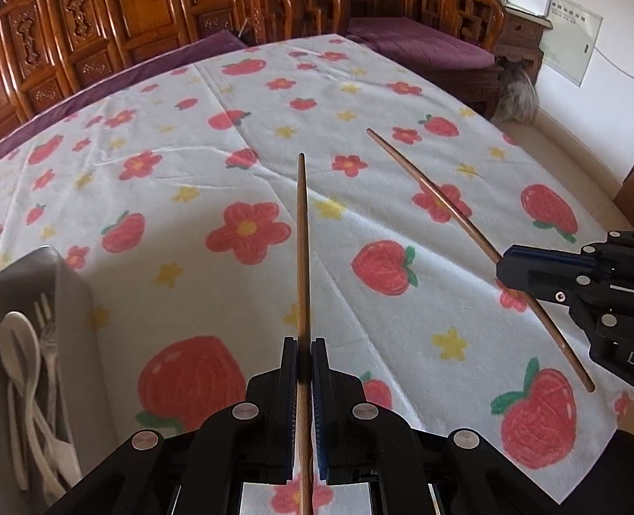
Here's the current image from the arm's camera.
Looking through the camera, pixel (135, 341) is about 20.9 centimeters away.
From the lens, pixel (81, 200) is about 30.2 centimeters away.
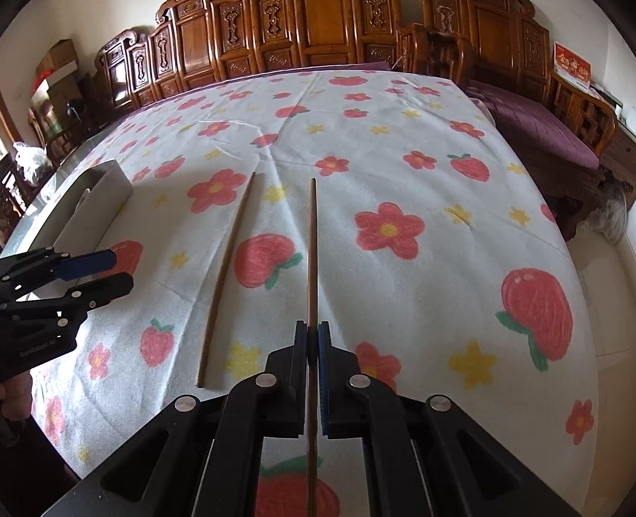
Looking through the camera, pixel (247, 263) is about 18.9 centimeters away.
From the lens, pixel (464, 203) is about 20.4 centimeters away.
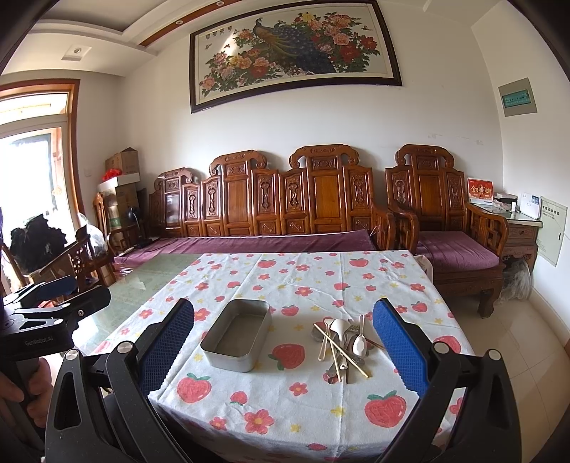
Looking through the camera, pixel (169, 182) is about 187.8 centimeters away.
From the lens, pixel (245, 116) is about 158.4 centimeters away.
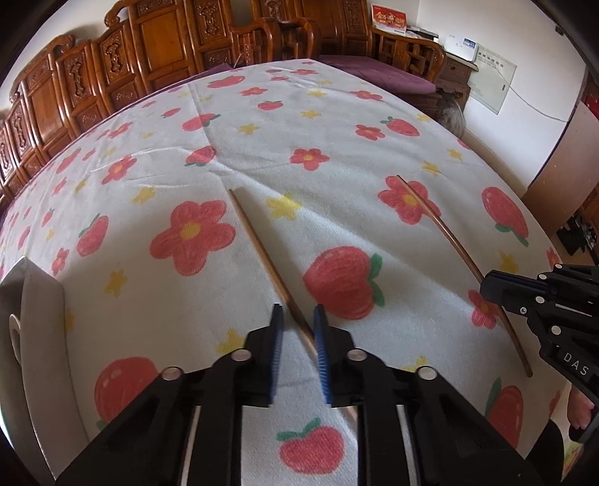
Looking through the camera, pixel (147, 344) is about 11.7 centimeters away.
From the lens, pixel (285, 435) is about 9.5 centimeters away.
